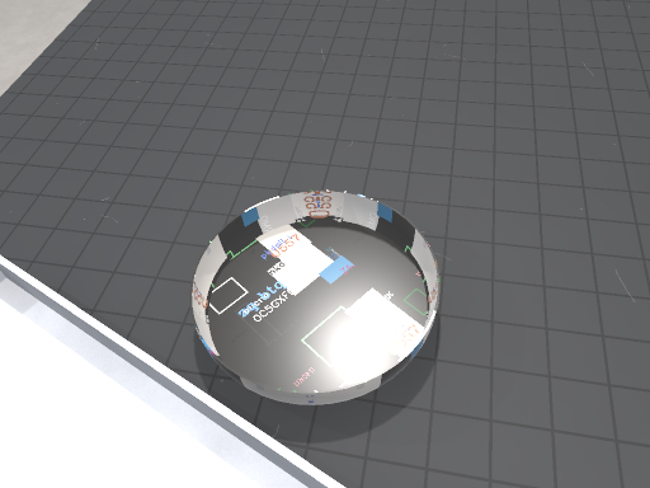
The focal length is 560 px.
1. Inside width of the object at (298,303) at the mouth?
11.7 cm.
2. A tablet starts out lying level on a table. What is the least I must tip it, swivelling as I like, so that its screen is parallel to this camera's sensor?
40°.
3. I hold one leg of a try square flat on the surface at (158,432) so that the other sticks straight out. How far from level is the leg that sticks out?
90°.
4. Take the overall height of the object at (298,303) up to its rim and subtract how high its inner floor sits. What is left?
1.9 cm.
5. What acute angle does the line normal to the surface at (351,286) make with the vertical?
0°.
